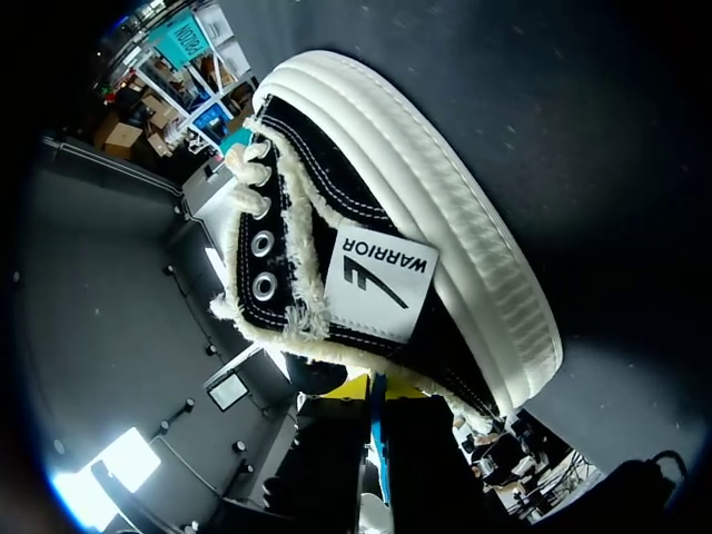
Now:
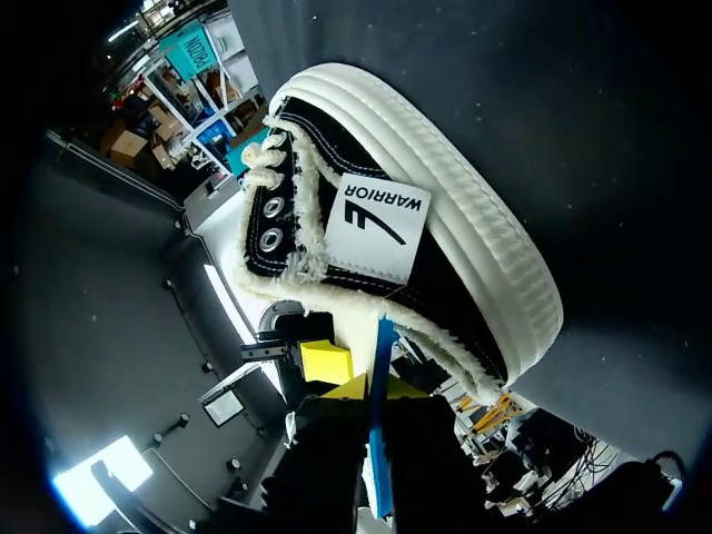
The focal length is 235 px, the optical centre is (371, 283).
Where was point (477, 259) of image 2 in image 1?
[484, 316]
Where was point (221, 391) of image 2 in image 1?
[225, 375]
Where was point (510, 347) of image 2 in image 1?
[502, 393]
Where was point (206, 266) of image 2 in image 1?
[207, 249]
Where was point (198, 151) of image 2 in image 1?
[195, 136]
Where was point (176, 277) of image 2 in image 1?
[177, 261]
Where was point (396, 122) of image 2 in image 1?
[400, 141]
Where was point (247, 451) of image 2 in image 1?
[252, 432]
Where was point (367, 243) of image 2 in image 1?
[369, 303]
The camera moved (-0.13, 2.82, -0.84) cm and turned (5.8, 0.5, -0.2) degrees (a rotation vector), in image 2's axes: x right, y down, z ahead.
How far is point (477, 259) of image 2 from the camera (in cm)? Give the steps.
In image 1: (484, 316)
Lens distortion: too large to triangulate
Depth ≈ 8.2 cm
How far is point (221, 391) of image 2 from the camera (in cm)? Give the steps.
In image 1: (225, 375)
Lens distortion: too large to triangulate
Depth ≈ 129.5 cm
